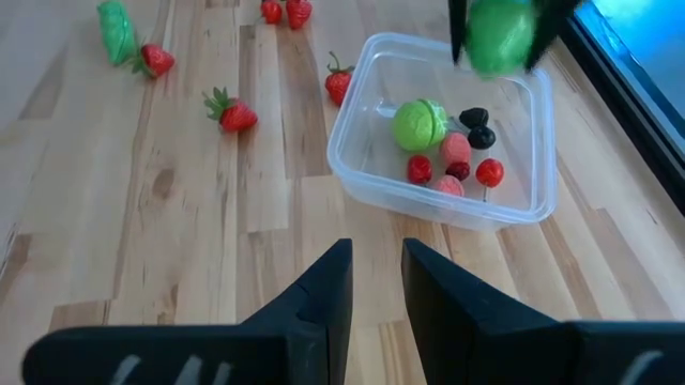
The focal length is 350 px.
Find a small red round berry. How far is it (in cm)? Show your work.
Location: (490, 169)
Endpoints: (484, 185), (496, 161)
Apparent span = √((496 − 484)² + (185 − 161)²) = 27 px
Actual span ≈ 2.4 cm
Depth = focal length × actual span / apparent span = 350 × 2.4 / 27 = 31.1 cm
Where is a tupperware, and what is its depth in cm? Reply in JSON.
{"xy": [405, 71], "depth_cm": 35.4}
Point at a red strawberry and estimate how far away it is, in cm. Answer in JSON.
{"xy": [272, 17], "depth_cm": 41.7}
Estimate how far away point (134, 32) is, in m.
0.374
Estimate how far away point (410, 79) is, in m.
0.365
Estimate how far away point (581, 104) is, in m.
0.386
